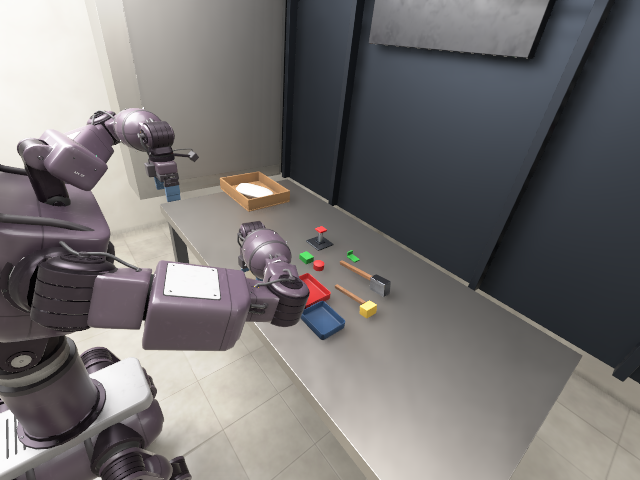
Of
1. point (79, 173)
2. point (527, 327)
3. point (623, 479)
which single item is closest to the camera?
point (79, 173)

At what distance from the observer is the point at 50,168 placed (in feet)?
1.83

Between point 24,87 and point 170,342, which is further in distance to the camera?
point 24,87

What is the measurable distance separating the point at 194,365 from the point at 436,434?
1351mm

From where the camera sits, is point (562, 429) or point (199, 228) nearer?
point (199, 228)

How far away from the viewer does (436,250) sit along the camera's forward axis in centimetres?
145.9

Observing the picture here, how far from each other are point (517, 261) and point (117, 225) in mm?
2852

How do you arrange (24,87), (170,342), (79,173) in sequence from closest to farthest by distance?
(170,342) < (79,173) < (24,87)

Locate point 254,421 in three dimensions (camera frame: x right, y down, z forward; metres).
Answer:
(-0.308, 0.853, 1.473)

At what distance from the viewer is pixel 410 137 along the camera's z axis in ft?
4.60

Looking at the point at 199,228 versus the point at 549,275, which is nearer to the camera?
the point at 549,275

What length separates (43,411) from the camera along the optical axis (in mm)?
749

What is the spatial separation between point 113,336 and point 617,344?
230.1cm

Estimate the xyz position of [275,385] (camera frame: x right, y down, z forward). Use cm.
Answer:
(-23.2, 76.0, 163.6)

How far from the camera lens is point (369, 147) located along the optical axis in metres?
1.60

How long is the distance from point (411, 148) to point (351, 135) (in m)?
0.38

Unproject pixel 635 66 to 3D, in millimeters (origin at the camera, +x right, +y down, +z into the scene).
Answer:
(833, -458, 828)

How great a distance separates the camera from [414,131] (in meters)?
1.38

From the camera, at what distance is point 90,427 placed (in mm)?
844

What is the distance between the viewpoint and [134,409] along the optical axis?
90.9 centimetres

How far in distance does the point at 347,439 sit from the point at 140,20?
1.80 meters

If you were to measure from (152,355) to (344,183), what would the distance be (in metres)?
1.43

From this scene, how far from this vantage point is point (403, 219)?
1.56 metres
